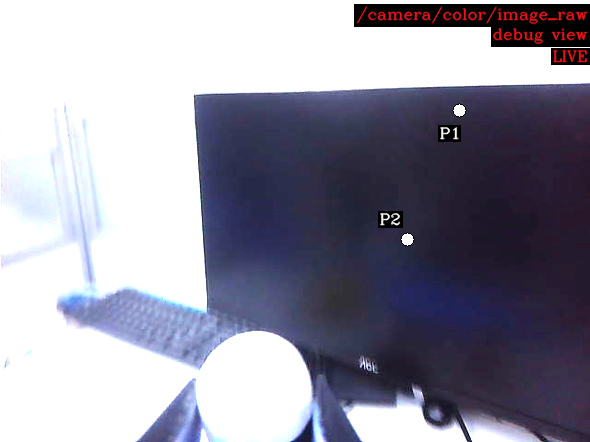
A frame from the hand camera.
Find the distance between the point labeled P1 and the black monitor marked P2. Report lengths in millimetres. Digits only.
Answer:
135
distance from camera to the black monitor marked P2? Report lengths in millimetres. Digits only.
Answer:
431
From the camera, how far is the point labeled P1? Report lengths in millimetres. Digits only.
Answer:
376
